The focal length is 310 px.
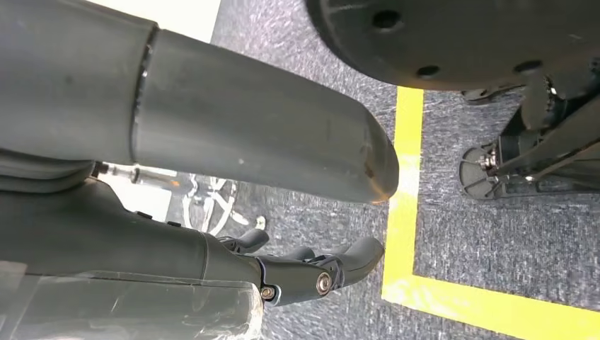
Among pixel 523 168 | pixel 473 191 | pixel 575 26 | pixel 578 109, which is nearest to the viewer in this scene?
pixel 575 26

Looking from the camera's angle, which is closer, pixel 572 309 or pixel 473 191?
pixel 572 309

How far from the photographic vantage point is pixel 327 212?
31.84 inches

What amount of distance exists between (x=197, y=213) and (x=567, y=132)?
3.520ft

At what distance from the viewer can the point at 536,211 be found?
504mm

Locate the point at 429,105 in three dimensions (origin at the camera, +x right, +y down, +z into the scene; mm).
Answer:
(292, -154, 678)

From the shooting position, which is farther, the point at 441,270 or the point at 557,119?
the point at 441,270

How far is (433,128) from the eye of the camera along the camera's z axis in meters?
0.660

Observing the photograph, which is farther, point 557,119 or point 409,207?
point 409,207

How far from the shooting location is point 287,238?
88.7 centimetres

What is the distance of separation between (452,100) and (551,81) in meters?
0.381

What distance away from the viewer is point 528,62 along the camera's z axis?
10.6 centimetres

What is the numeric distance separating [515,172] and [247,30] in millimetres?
1233

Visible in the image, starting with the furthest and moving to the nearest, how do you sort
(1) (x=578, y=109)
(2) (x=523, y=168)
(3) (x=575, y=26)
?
1. (2) (x=523, y=168)
2. (1) (x=578, y=109)
3. (3) (x=575, y=26)

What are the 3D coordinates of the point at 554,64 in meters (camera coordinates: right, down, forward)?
(0.091, -0.039, 0.108)

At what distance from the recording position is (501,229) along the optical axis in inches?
20.94

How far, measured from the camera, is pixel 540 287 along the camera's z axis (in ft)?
1.573

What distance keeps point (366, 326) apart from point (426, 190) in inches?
12.69

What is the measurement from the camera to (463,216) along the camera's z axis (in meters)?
0.579

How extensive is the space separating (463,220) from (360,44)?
570mm

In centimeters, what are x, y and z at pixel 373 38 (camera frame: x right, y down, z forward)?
(2.5, -4.6, 10.2)

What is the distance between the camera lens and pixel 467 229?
569 mm

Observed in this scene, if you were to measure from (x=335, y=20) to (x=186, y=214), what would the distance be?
1197mm
